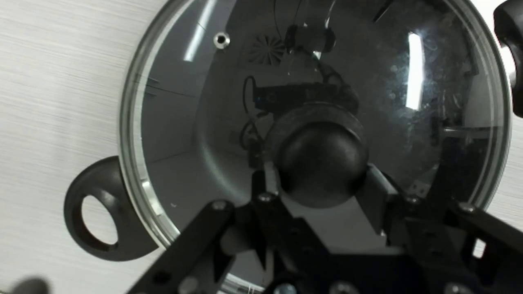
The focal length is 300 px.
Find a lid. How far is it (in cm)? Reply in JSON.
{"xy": [240, 60], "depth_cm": 20.4}
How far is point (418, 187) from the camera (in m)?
0.213
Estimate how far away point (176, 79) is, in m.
0.206
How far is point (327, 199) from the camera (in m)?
0.155
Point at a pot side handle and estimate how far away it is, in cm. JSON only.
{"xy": [99, 182], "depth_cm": 23.0}
